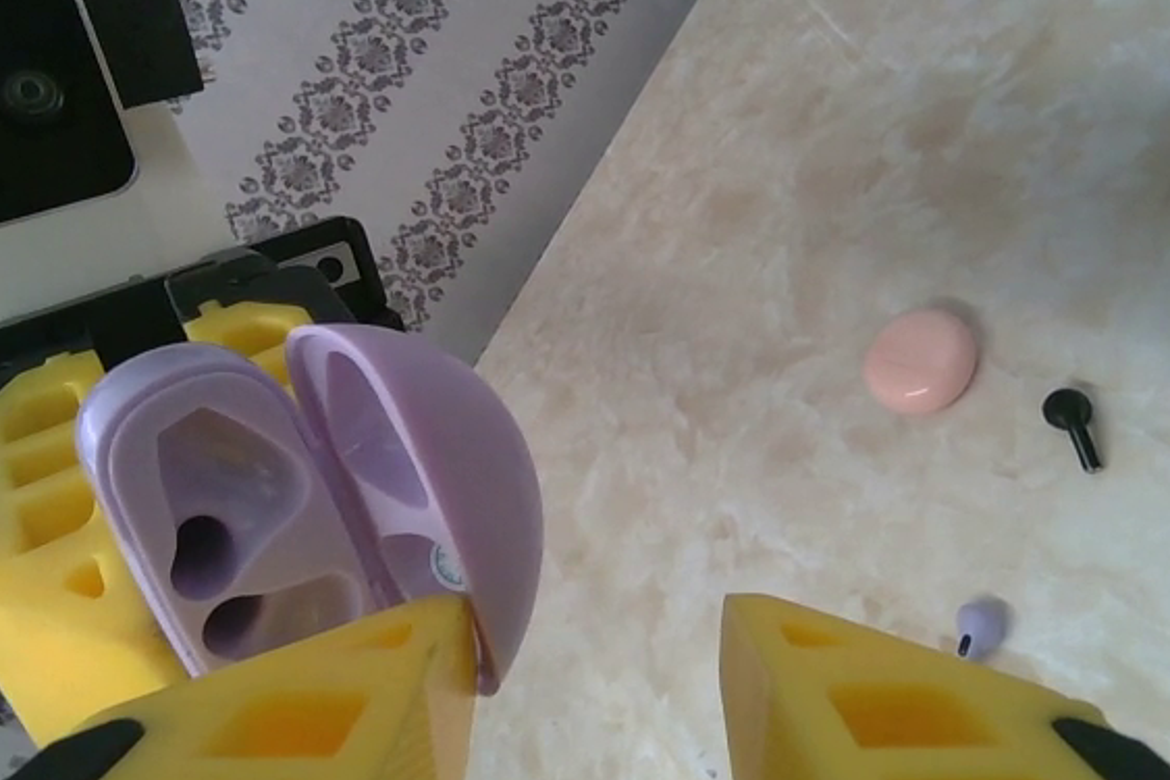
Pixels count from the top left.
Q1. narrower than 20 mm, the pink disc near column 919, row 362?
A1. No.

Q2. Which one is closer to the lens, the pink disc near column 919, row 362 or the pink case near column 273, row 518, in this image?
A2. The pink case.

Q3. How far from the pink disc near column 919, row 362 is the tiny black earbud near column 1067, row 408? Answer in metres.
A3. Roughly 0.062 m.

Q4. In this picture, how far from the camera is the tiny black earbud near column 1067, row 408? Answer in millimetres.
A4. Roughly 298 mm.

